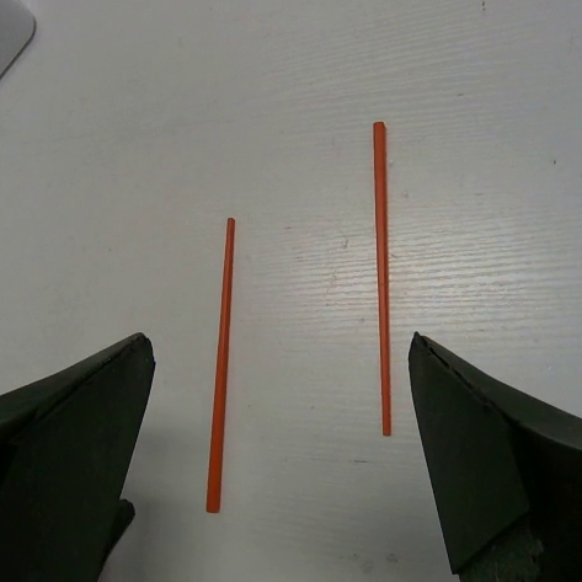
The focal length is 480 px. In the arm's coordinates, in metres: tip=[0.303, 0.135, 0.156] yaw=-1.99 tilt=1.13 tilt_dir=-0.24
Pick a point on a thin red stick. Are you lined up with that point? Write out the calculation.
Thin red stick: at (219, 398)
Spot straight below the gripper: (374, 371)
Offset right in the image ≈ -0.099 m
Offset up in the image ≈ -0.016 m
Image right, in the arm's axes = (cos(yaw), sin(yaw)) = (cos(-1.99), sin(-1.99)) = (-0.407, -0.913)
Image up, in the arm's axes = (-sin(yaw), cos(yaw)) = (0.913, -0.407)
Move = offset right × image right + offset up × image up = -0.099 × (-0.407, -0.913) + (-0.016) × (0.913, -0.407) = (0.026, 0.097) m
New position = tip + move = (0.303, 0.135) + (0.026, 0.097) = (0.329, 0.232) m
Distance to move = √(0.026² + 0.097²) = 0.100 m
Lined up (within 0.02 m)? 0.100 ≥ 0.02, so no
